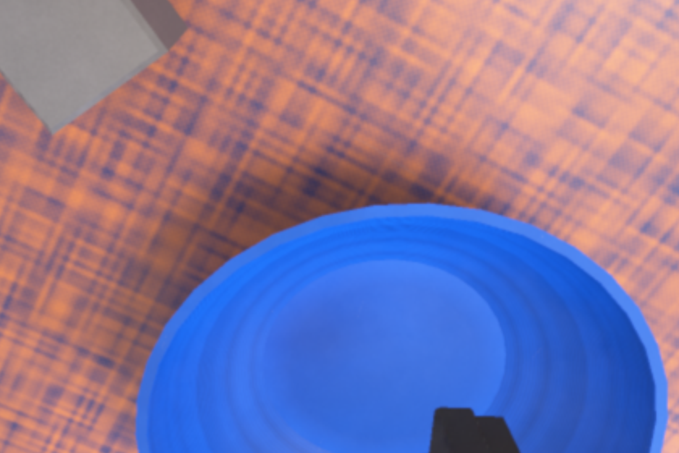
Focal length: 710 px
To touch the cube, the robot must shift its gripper 2.9 cm to the left, 9.2 cm up and 2.4 cm forward.
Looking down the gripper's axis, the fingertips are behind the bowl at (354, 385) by 5.5 cm.
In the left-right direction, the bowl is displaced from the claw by 3.9 cm to the right.
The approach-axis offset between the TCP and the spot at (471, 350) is 5.3 cm.
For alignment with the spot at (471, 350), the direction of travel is right.
